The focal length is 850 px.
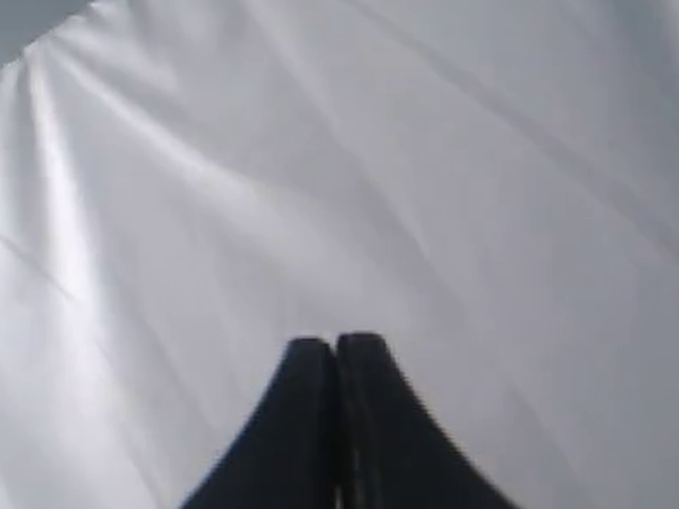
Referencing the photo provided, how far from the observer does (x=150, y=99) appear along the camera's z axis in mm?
879

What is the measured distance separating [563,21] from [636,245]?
210mm

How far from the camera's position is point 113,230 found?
0.87 metres

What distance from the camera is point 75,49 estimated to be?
92.0 centimetres

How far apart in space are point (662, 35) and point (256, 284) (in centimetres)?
41.9

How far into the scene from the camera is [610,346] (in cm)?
69.0

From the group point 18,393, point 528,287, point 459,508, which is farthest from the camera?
point 18,393

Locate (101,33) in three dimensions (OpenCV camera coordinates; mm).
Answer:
(-259, -240, 913)

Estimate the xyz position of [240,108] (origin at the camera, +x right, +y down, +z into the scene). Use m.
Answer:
(-0.099, -0.146, 0.844)

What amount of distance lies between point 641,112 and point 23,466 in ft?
2.16

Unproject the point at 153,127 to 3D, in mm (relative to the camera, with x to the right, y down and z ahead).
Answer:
(-192, -131, 872)

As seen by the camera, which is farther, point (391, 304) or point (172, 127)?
point (172, 127)

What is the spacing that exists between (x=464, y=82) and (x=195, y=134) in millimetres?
276

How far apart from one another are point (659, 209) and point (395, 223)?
0.22m

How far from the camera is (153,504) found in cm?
80.2

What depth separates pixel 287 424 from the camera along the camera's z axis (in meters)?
0.09

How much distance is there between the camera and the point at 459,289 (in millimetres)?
740

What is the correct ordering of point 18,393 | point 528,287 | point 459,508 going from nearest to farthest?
1. point 459,508
2. point 528,287
3. point 18,393

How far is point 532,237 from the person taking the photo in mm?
725

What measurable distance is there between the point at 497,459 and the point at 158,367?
32.4 cm

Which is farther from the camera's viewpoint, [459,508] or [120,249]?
[120,249]

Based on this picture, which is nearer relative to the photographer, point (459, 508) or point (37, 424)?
point (459, 508)

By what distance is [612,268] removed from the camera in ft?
2.29
